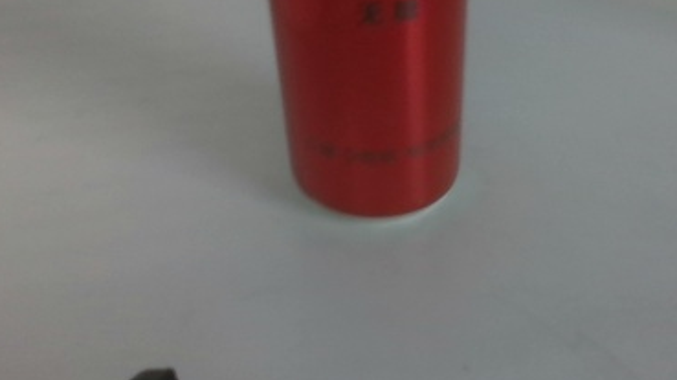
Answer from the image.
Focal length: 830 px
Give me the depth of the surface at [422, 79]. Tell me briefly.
The depth is 23.2 centimeters.
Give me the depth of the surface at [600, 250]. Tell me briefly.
The depth is 25.6 centimeters.
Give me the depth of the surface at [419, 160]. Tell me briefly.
The depth is 25.4 centimeters.
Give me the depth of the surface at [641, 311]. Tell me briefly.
The depth is 23.5 centimeters.
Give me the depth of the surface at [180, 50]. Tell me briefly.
The depth is 36.4 centimeters.
